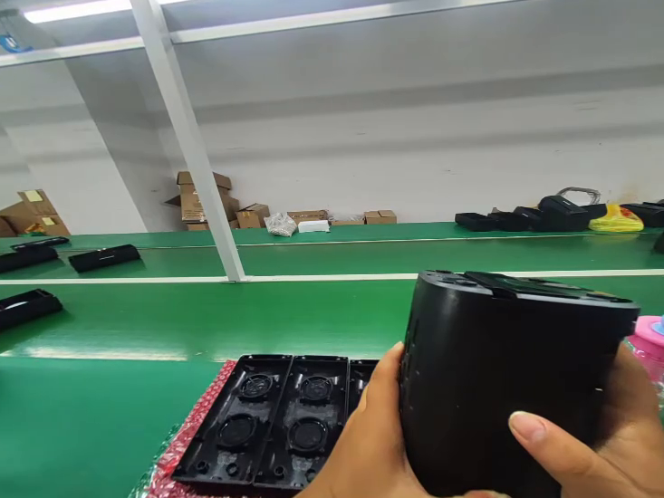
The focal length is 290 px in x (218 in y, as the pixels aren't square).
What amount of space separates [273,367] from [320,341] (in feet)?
0.434

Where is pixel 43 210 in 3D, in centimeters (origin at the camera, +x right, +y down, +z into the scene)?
(-407.0, -70.5, 411.3)

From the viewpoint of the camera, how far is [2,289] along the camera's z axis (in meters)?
0.841

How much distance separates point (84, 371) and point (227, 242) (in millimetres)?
500

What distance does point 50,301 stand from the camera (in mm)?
824

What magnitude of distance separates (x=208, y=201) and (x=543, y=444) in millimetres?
842

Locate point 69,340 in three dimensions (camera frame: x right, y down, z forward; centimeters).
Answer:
(-64.5, 29.9, 68.0)

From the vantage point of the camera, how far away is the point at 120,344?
636 millimetres

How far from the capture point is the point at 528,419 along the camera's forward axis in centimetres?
11.7

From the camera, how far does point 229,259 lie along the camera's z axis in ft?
2.890

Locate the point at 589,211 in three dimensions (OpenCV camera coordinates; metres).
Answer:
(1.090, -0.210, 1.225)

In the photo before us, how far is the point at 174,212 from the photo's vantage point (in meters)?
3.606

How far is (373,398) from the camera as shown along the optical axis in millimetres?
169

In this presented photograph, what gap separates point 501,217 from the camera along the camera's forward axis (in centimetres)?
136.8

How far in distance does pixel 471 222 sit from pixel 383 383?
1.405 meters

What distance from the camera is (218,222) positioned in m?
0.822
